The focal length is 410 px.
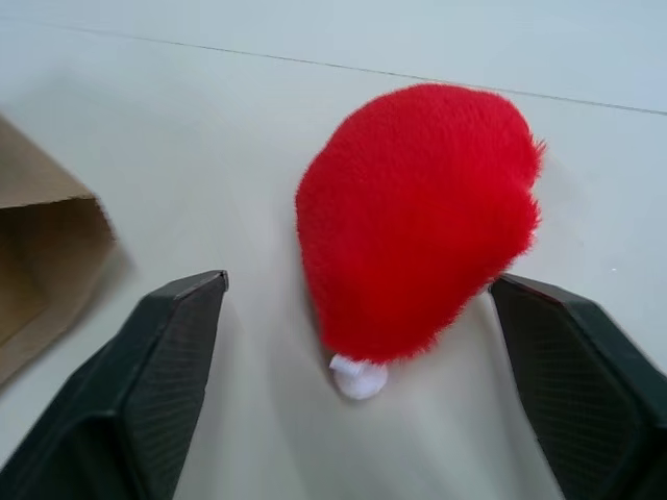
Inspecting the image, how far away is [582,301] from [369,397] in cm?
5.2

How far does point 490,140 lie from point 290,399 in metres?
0.08

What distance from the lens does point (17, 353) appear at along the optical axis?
11.1cm

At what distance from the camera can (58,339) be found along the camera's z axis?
11.5 centimetres

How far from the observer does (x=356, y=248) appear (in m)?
0.09

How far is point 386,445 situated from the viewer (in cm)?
9.4

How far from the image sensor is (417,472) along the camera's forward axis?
0.09 m

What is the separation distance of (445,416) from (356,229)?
48 millimetres

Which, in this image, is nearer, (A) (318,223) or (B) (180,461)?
(B) (180,461)

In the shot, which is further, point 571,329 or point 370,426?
point 370,426

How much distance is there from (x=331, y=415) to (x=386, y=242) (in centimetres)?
4.4

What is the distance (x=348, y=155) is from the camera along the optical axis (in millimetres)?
103

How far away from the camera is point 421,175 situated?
0.306 ft

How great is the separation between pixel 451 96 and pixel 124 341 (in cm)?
9.0

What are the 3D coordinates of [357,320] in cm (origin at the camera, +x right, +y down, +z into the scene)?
(0.7, 1.6, 9.2)

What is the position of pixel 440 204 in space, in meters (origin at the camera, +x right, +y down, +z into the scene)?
(0.025, -0.010, 0.090)

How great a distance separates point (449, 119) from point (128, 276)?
0.332 ft

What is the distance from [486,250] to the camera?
3.49 inches

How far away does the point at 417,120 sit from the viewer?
9.9cm

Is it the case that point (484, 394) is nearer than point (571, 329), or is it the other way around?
point (571, 329)

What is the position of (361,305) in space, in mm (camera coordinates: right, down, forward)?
(7, 13, 91)
